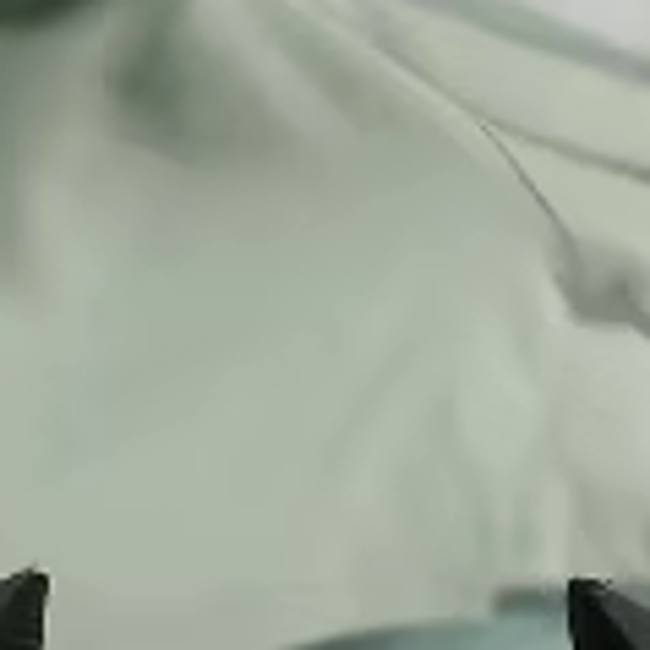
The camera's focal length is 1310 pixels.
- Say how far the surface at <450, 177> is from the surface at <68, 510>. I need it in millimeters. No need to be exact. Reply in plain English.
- Estimated: 142 millimetres.
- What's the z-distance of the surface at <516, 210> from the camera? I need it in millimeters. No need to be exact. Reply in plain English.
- Approximately 382 millimetres.
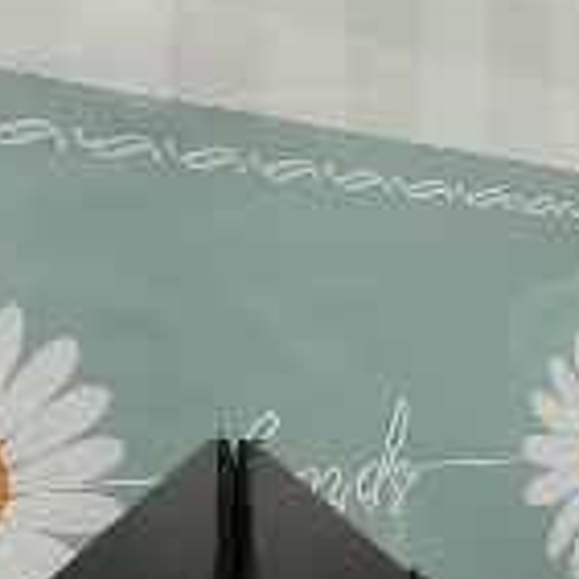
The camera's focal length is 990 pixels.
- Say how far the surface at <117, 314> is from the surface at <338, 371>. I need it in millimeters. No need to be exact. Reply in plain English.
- Estimated: 97 millimetres.
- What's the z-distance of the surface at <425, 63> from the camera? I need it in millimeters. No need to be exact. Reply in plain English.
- Approximately 421 millimetres.
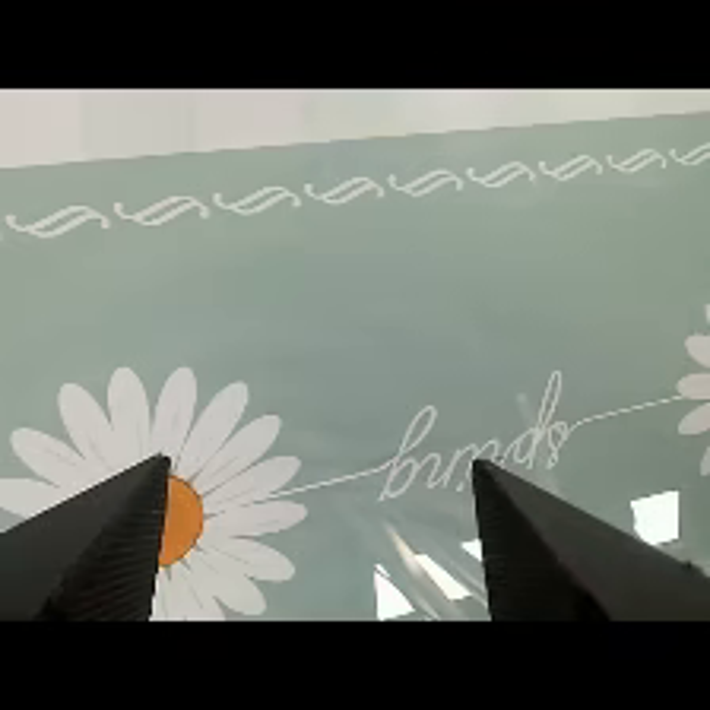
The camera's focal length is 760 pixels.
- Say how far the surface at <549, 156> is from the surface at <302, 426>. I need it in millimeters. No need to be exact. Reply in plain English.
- Estimated: 156 millimetres.
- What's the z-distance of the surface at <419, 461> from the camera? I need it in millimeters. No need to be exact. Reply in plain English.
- Approximately 327 millimetres.
